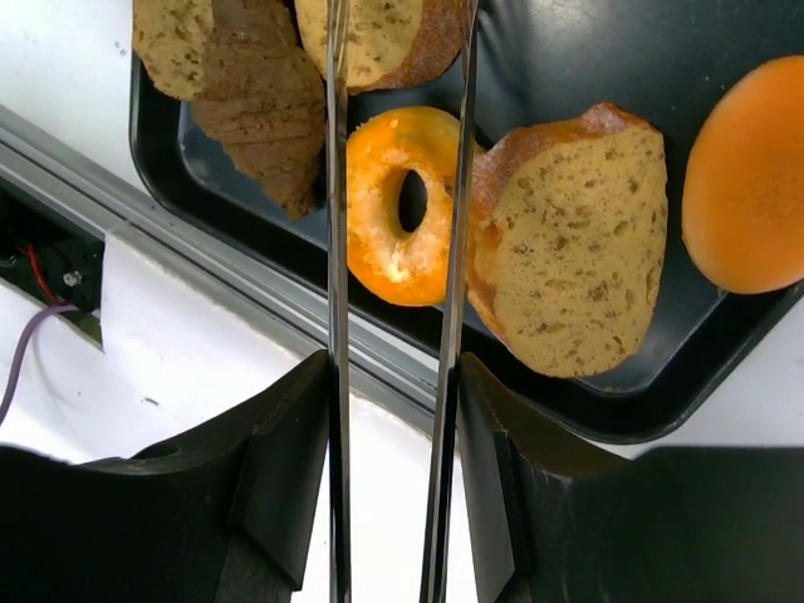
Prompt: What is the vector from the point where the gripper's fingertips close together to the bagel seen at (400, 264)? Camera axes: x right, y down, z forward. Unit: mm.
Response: [-1, -36, 96]

